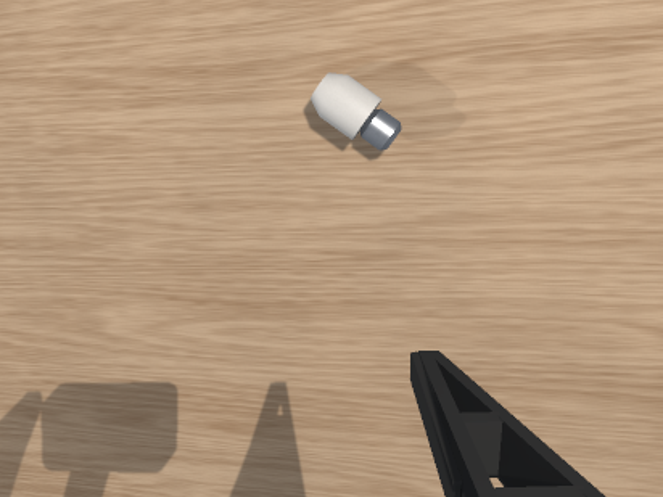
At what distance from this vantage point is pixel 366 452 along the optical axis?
1.167 feet

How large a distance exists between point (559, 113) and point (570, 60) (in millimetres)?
21

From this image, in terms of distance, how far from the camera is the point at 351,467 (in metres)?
0.360

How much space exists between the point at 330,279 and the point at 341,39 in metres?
0.109

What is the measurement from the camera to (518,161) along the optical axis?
0.296 metres

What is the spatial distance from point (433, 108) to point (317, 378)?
5.62 inches

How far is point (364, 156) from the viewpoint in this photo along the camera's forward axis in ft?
1.010

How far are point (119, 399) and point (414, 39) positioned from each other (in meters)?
0.242

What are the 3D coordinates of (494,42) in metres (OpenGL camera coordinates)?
(0.065, 0.083, -0.282)

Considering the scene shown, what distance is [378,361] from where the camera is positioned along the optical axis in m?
0.338

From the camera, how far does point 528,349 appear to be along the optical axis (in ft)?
1.053

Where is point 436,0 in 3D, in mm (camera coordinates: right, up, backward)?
(42, 100, -281)

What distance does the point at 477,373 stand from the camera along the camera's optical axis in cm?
33.0

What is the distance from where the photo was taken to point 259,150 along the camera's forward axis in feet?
1.038
